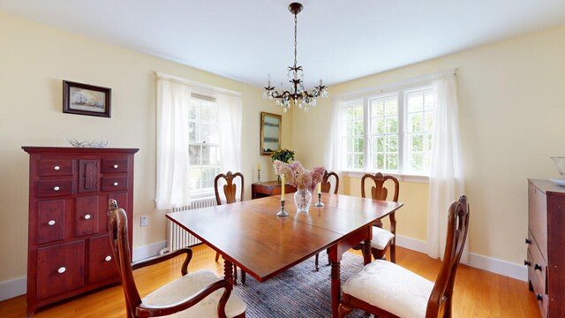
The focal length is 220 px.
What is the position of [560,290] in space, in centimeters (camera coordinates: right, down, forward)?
(179, 85, 145)

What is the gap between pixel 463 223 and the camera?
1.09m

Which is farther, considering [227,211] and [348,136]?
[348,136]

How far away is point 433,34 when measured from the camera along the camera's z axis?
7.40 feet

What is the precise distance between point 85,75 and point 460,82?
13.6ft

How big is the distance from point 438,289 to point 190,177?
2.87 metres

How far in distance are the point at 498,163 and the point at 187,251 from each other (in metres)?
3.13

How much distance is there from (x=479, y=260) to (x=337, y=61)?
2852mm

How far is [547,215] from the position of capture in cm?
151

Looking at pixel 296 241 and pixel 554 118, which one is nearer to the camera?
pixel 296 241

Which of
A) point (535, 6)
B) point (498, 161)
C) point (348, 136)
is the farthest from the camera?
point (348, 136)

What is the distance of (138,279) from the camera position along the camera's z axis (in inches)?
89.4

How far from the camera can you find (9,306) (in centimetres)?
187

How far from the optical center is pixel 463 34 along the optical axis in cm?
225

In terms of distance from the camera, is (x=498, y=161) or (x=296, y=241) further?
(x=498, y=161)

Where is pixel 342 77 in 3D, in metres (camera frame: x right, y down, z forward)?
(0.92, -1.26, 3.46)

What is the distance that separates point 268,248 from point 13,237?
2492 millimetres

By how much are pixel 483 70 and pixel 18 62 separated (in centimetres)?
462

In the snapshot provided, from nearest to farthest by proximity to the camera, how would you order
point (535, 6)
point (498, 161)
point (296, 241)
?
point (296, 241) → point (535, 6) → point (498, 161)

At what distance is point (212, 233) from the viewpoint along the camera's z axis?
139 cm

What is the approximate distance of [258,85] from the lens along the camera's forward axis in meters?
3.84

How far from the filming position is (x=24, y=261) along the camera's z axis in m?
2.06

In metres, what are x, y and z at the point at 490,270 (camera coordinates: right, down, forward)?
(2.27, 1.22, 2.45)
